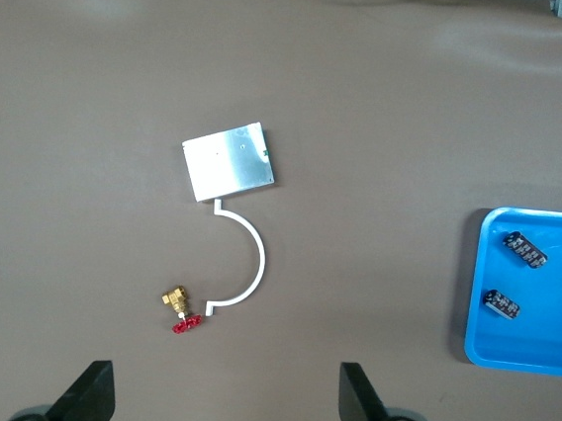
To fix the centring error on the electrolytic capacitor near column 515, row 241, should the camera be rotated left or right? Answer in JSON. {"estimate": "right"}
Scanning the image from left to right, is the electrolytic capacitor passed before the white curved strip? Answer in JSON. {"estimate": "no"}
